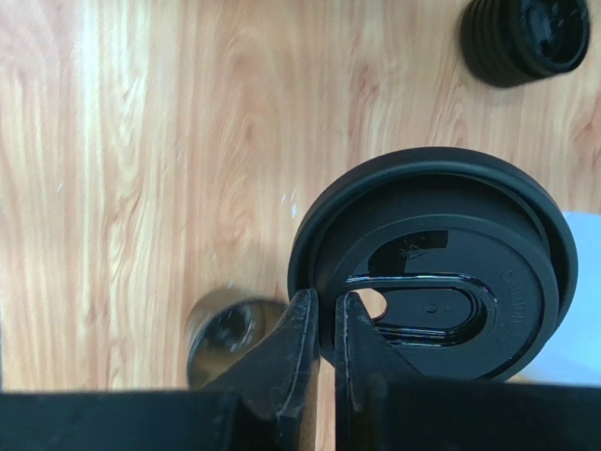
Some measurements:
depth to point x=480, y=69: 16.9 inches
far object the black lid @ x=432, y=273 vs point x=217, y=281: Point x=217, y=281
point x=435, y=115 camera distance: 17.7 inches
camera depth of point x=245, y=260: 15.8 inches
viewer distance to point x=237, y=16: 14.8 inches
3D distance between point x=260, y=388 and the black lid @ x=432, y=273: 3.0 inches
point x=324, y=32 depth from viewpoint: 15.8 inches
